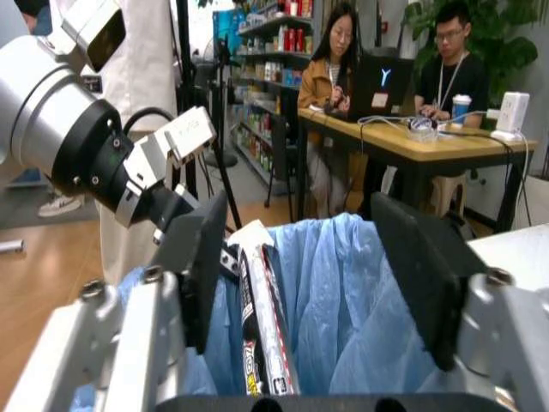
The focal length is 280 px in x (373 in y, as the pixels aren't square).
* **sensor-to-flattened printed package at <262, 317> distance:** 198 mm
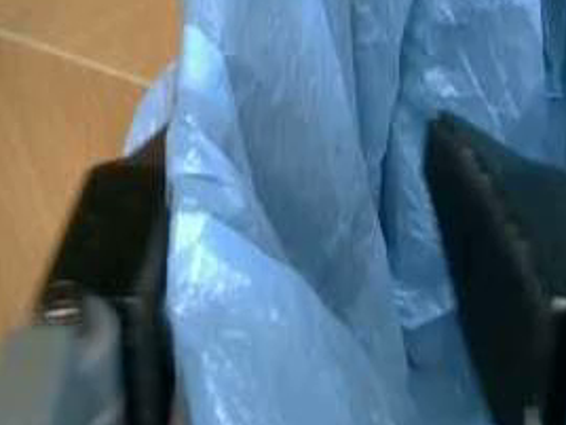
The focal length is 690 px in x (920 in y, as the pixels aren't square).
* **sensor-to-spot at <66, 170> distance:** 366 mm
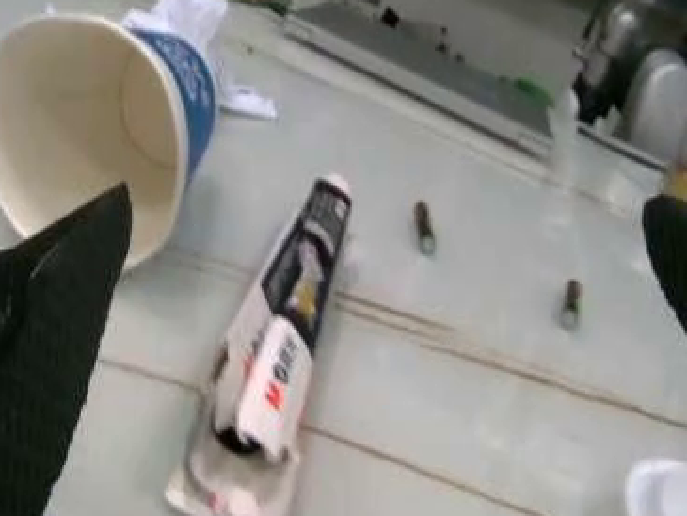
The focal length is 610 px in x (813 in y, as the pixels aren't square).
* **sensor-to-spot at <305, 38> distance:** 672 mm
